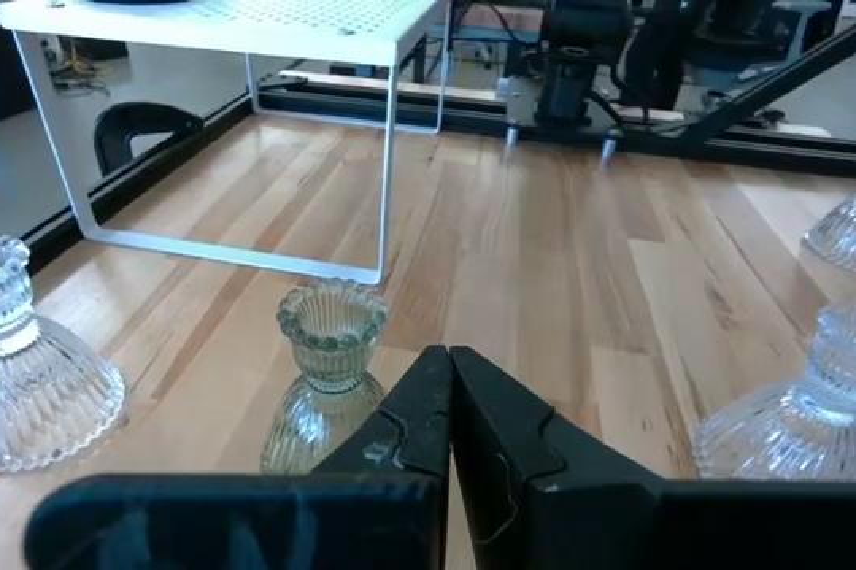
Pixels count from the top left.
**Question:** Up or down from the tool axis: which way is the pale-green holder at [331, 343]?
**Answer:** Down.

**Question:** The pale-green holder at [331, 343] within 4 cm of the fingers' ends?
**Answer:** Nope.

